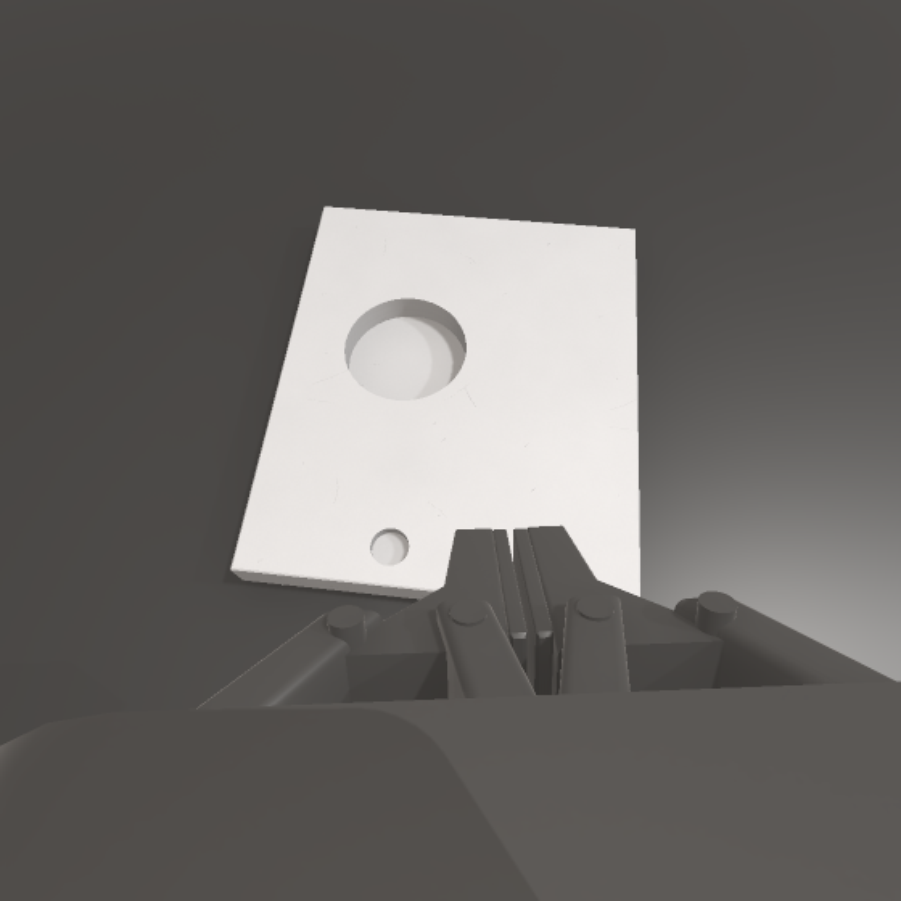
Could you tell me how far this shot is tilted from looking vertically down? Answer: 25°.
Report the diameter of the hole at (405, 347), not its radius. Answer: 1.7 inches.
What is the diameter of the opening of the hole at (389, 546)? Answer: 0.5 inches.
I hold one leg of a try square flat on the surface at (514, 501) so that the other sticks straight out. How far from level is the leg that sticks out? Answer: 90°.
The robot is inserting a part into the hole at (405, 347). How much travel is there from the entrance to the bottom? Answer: 0.4 inches.
